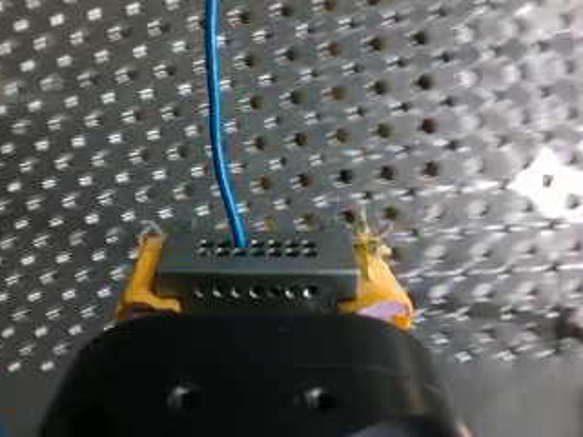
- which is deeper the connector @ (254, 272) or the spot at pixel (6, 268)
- the spot at pixel (6, 268)
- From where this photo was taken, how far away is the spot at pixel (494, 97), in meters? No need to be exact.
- 0.26 meters
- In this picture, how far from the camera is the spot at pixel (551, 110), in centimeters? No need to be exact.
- 26 centimeters
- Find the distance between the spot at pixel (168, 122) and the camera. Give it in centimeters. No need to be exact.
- 27 centimeters
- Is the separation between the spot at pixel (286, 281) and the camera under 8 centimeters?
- no
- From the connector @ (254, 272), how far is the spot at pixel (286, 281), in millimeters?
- 7 millimeters
